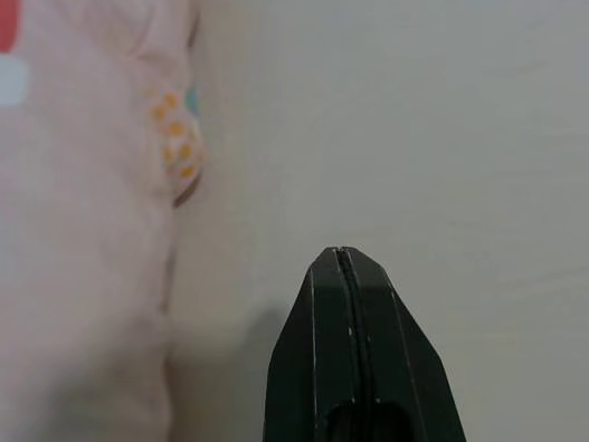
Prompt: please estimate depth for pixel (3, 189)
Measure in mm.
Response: 129 millimetres

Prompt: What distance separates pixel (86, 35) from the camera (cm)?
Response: 17.7 centimetres

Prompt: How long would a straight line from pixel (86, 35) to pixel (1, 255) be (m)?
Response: 0.098 metres

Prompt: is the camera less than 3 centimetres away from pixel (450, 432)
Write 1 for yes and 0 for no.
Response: 0

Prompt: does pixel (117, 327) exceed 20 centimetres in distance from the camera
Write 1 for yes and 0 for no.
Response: 0

